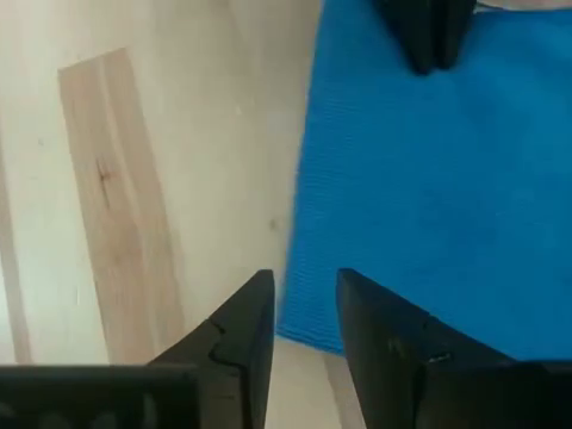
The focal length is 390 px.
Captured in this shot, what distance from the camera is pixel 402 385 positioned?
0.067 meters

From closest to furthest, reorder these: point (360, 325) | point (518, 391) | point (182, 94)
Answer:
point (518, 391)
point (360, 325)
point (182, 94)

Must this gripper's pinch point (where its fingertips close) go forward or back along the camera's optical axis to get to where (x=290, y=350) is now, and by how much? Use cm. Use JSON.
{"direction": "forward", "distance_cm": 4.4}

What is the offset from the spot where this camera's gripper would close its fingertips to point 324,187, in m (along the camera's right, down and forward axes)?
(0.010, -0.030, 0.049)

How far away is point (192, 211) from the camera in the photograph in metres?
0.165

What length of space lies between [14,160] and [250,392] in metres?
0.179

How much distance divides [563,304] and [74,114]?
219mm

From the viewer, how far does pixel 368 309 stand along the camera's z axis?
0.080 meters

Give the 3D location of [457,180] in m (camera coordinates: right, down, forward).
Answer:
(0.067, -0.013, 0.154)

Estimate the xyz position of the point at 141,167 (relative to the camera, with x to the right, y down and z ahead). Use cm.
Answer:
(-6.5, -2.1, 17.0)

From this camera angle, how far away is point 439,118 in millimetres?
158

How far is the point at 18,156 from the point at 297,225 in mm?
138

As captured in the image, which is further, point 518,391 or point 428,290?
point 428,290

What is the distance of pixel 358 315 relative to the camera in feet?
0.283

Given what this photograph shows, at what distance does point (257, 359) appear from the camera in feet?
0.221

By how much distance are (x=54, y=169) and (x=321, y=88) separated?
0.419ft

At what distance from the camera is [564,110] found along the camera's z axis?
15.4cm

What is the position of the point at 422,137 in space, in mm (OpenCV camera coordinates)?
(55, -31, 158)

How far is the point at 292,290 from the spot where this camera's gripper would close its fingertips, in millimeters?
47

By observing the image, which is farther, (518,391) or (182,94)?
(182,94)

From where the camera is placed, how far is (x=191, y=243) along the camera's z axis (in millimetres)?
163

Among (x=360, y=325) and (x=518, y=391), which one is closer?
(x=518, y=391)

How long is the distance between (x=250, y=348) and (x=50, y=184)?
15.7 centimetres

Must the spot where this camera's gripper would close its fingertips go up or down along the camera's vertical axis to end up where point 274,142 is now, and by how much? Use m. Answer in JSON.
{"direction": "up", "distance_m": 0.050}

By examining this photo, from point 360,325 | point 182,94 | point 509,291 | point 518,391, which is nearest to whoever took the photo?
point 518,391

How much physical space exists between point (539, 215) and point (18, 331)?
0.732 ft

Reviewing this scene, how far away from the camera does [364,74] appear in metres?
0.164
